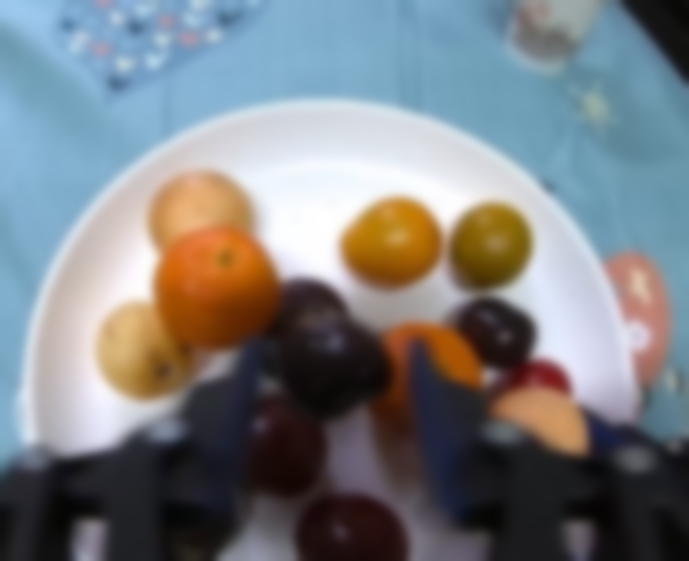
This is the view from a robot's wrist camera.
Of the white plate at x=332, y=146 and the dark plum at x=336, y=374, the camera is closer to the dark plum.
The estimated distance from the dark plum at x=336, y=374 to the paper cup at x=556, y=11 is 27.1 centimetres.
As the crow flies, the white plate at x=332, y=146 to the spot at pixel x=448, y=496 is 17.8 centimetres.
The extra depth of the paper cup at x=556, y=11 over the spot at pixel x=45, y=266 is 4.9 centimetres.
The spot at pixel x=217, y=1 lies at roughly 27.6 centimetres from the camera.
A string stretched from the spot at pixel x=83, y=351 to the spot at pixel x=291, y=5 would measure 26.6 centimetres.
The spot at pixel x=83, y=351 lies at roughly 16.2 centimetres from the camera.
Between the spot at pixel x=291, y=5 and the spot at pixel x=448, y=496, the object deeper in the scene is the spot at pixel x=291, y=5.
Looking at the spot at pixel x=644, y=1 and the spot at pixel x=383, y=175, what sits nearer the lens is the spot at pixel x=383, y=175.
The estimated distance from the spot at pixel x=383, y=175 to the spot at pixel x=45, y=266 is 17.7 centimetres.
